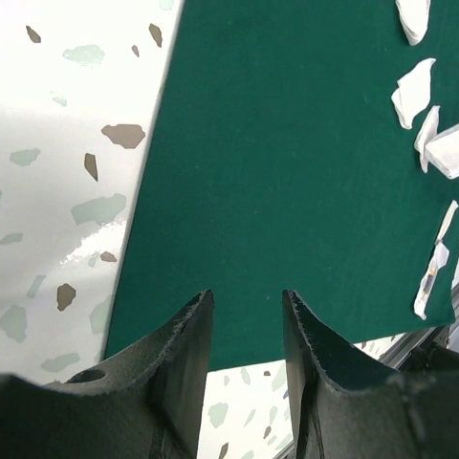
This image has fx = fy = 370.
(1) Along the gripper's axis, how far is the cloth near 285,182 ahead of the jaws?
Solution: ~123 millimeters
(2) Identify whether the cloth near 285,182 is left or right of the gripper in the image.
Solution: right
